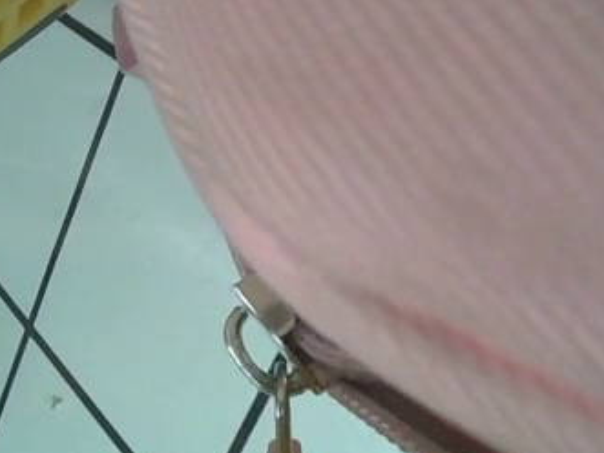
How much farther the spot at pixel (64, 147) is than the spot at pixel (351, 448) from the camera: 0.078m.
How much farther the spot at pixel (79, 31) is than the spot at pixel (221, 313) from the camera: 0.047m.
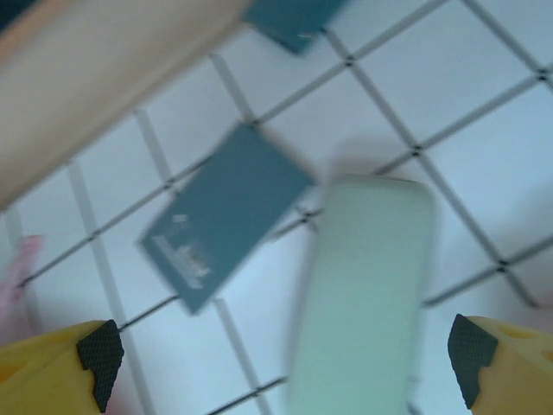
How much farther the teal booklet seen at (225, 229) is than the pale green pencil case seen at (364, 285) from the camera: 0.073m.
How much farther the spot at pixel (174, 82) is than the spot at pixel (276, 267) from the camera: 0.076m.
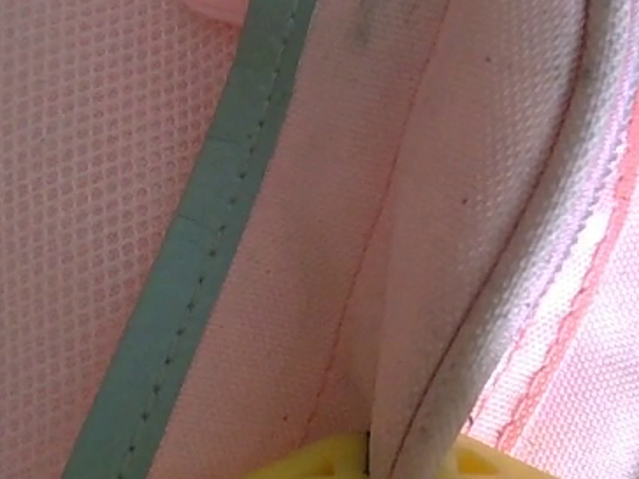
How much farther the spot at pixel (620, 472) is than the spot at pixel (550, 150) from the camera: 0.027m.
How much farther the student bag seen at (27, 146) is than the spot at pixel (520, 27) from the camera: 0.021m.
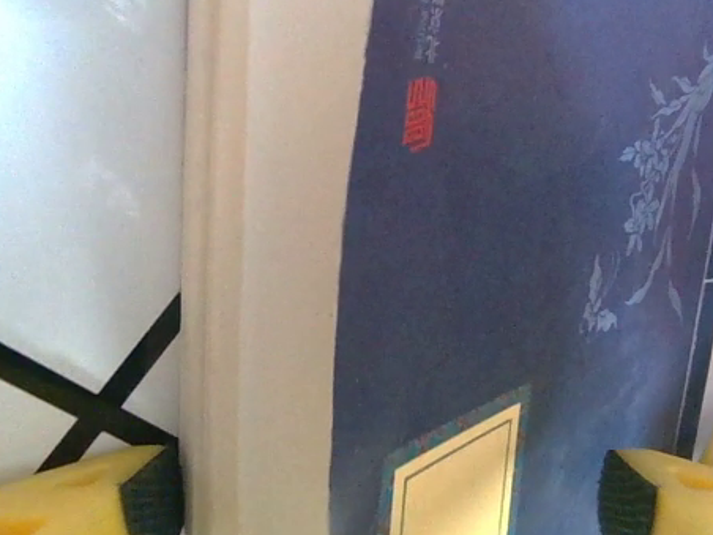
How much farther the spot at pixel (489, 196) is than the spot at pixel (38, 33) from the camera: 0.033m.
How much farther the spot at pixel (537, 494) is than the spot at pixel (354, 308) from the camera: 0.036m.
